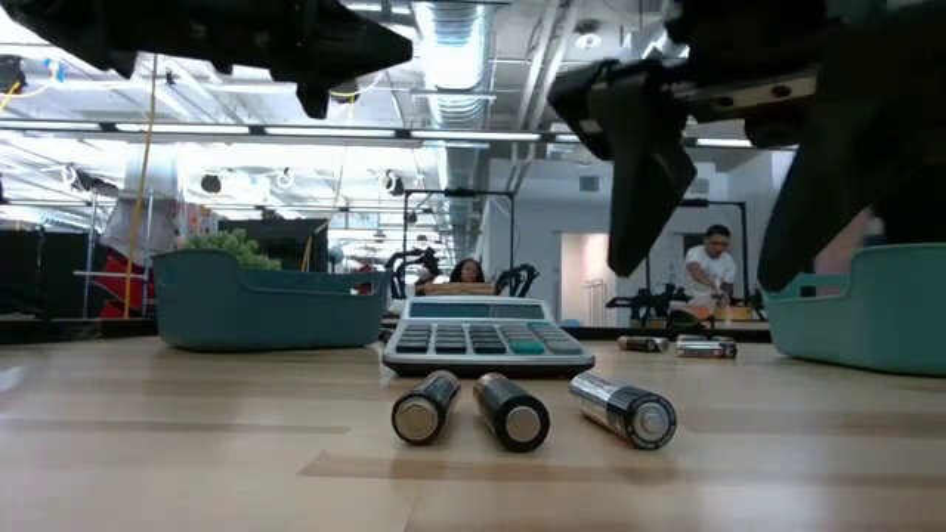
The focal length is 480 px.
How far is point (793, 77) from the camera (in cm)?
17.1
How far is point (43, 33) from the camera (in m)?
0.34
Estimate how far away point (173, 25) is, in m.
0.33
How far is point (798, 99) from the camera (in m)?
0.18
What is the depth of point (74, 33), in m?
0.34
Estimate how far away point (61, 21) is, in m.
0.33
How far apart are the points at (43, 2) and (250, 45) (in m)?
0.14
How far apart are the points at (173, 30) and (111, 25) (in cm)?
4.1
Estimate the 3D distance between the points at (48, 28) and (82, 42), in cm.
2.0
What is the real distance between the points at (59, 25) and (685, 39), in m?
0.41
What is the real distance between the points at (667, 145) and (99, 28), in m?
0.37
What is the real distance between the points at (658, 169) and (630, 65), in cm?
4.8
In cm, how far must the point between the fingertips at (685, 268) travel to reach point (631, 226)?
2.9
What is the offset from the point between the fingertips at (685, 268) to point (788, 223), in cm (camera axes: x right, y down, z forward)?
1.9, -1.3, -2.6
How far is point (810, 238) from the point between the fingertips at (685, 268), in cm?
3.7
